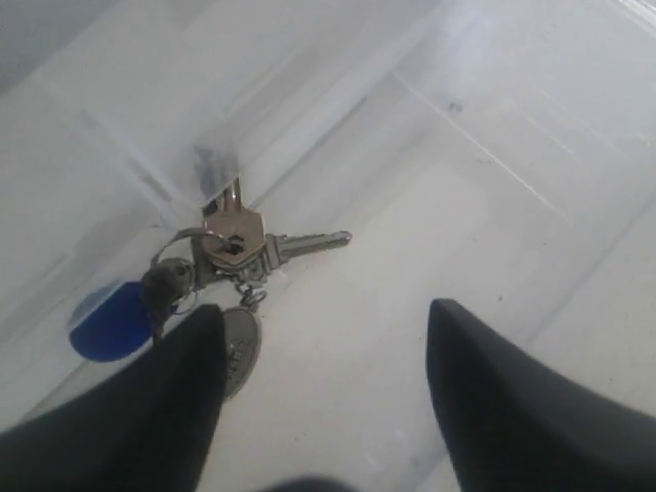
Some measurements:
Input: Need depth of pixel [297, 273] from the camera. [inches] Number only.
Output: 11.2
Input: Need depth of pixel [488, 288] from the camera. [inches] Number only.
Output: 10.8
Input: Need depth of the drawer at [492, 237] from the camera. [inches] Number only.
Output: 11.1
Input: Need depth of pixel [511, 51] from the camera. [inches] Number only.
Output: 12.4
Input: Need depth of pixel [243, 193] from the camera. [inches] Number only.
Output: 11.8
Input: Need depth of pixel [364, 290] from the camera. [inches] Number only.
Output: 10.9
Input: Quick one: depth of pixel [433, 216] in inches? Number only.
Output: 11.3
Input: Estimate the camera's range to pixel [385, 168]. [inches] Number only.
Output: 11.8
